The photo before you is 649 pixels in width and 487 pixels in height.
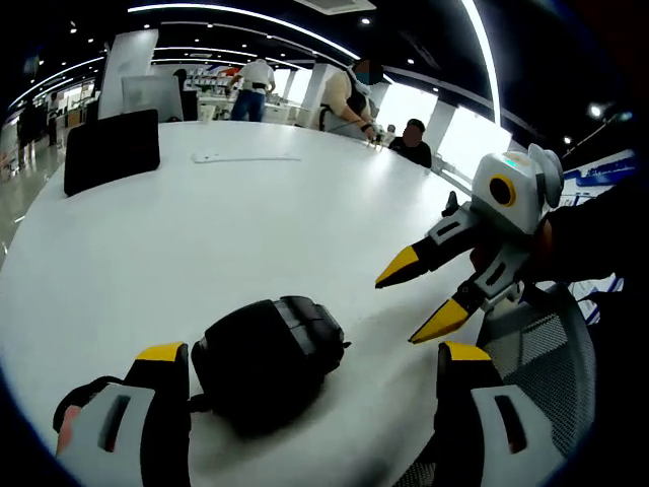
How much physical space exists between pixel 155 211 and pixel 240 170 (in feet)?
0.738

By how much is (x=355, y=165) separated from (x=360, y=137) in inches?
33.83

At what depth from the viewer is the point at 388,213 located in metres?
0.477

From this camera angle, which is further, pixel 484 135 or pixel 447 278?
pixel 484 135

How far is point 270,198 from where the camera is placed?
1.187ft

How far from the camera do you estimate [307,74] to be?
473.7 centimetres

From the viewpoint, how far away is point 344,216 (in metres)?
0.390

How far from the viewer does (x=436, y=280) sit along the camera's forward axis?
32.0 centimetres

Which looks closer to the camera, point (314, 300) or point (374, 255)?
point (314, 300)

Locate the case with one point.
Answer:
(269, 357)

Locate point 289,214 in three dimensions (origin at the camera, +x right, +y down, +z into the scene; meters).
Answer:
(-0.048, -0.050, 0.337)

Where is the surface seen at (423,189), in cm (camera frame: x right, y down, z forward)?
(46.1, -25.2, 85.1)

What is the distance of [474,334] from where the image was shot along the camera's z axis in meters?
0.240

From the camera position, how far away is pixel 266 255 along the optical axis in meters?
0.250

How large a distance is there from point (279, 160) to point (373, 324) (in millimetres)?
479

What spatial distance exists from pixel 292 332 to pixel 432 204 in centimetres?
77.6

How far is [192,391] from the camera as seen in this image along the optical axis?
0.355 feet

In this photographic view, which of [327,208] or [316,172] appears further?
[316,172]
